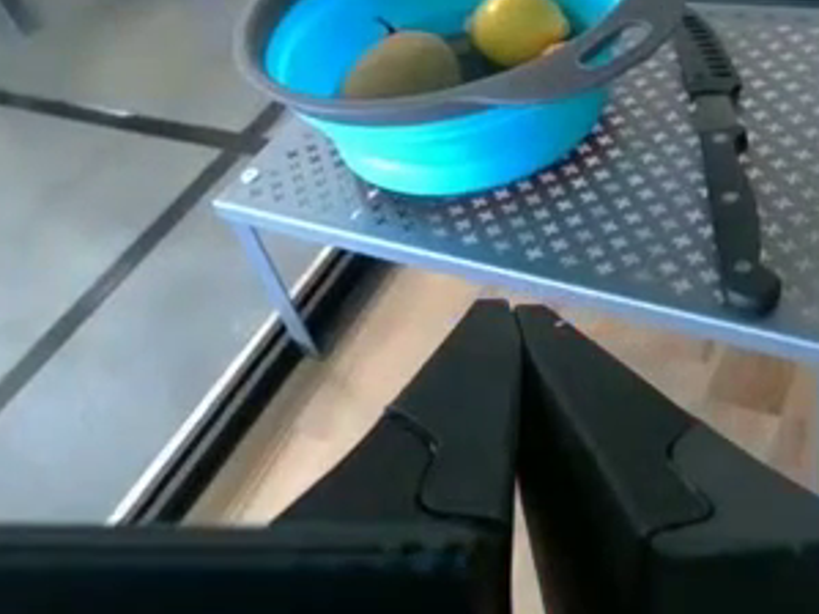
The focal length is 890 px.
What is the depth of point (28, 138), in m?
2.748
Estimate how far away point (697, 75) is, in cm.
43.1
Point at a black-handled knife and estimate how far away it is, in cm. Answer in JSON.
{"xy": [724, 179], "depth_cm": 36.8}
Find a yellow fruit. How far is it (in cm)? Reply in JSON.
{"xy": [519, 23], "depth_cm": 45.1}
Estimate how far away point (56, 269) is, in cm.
219.0
